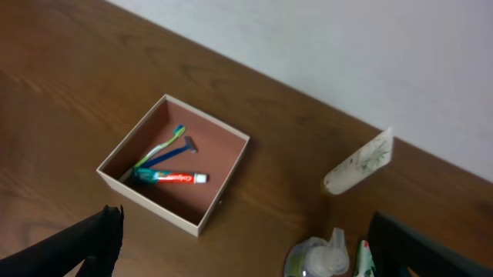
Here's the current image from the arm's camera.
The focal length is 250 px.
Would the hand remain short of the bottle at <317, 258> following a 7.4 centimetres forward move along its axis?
Yes
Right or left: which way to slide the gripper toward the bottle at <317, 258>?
right
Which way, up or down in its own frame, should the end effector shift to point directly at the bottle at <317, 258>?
Down
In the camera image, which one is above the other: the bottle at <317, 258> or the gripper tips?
The gripper tips
